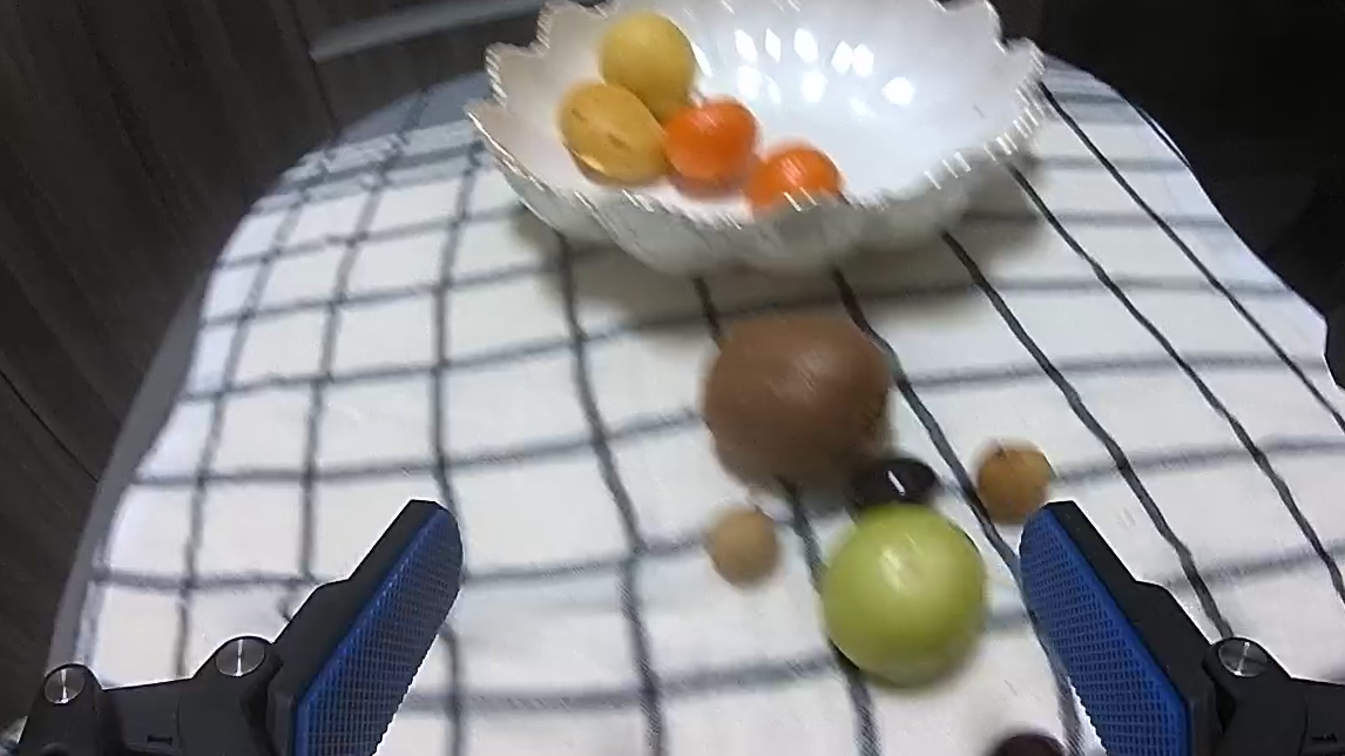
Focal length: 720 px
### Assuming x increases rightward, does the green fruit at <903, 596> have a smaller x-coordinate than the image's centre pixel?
no

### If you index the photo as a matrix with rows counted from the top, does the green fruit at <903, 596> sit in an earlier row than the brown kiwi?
no

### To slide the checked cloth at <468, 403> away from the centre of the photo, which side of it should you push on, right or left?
right

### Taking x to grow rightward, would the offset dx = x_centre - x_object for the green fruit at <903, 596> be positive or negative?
negative

